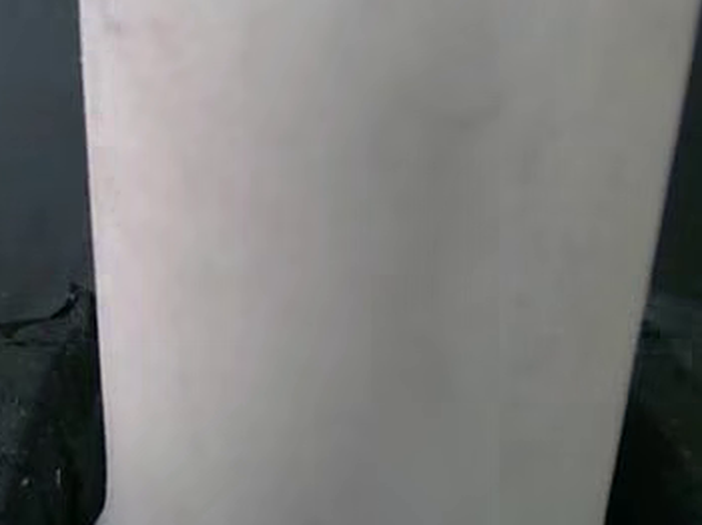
Question: Let me know the depth of the spot at <640, 495>.
Answer: 0.070 metres.

Question: Distance of the spot at <67, 399> from the lens?
Answer: 0.069 metres.

Question: Would you say the spot at <69, 335> or the spot at <9, 285> is farther from the camera?
Answer: The spot at <9, 285>.

Question: Estimate the camera's range to the spot at <384, 49>.
Answer: 0.052 metres.

Question: How far off is the spot at <684, 411> from whoever took this picture?
Answer: 0.071 metres.

